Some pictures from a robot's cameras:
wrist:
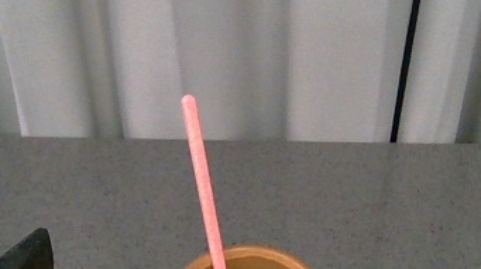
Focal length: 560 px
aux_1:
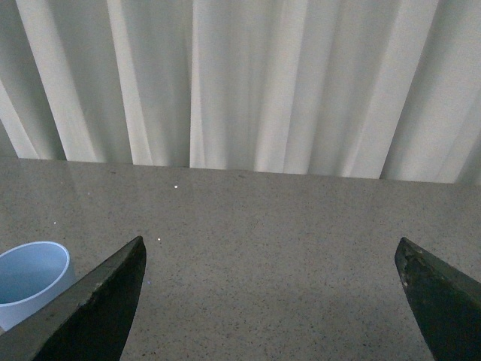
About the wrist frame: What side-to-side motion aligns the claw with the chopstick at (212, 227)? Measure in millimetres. Left by 16 millimeters.
